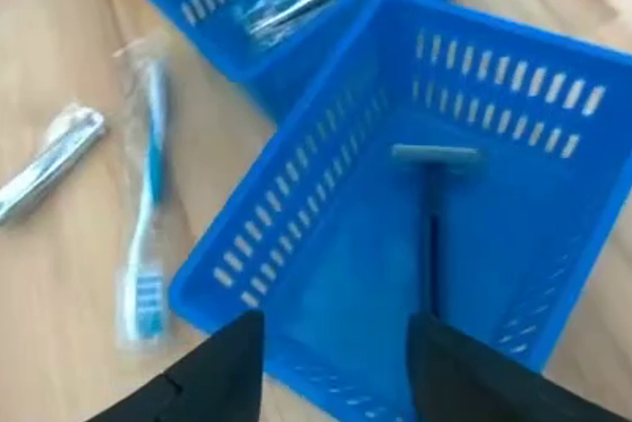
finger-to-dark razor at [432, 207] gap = 12.3 cm
